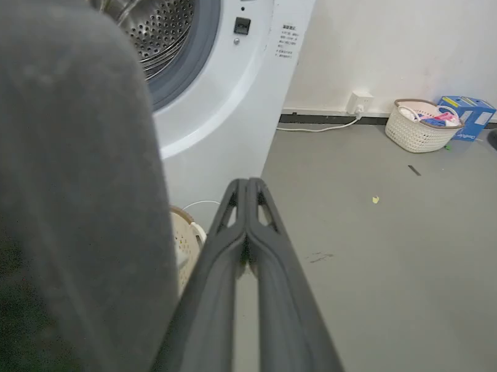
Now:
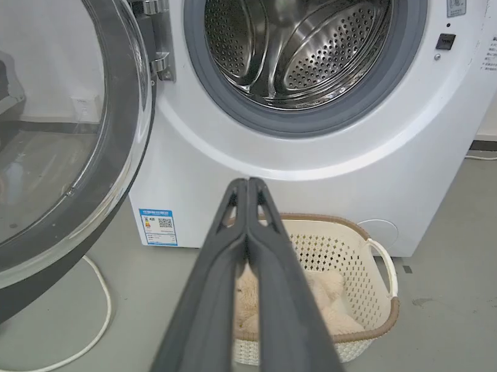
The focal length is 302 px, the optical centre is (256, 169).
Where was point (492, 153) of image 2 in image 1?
[319, 125]
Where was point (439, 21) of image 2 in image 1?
[233, 3]
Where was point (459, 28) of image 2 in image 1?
[253, 13]
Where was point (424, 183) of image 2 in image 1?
[242, 163]
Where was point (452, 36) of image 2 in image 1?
[247, 21]
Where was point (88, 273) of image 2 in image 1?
out of view
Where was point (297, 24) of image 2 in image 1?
out of view
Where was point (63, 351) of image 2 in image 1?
out of view
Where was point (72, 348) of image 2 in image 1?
out of view
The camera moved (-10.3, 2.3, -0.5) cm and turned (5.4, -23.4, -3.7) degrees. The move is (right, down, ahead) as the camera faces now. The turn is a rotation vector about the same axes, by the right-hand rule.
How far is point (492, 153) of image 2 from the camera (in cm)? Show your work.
Match in image 1: (319, 125)
Lens distortion: too large to triangulate
Estimated depth ≈ 110.7 cm
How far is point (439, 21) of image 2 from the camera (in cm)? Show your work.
Match in image 1: (233, 3)
Lens distortion: too large to triangulate
Estimated depth ≈ 40.9 cm
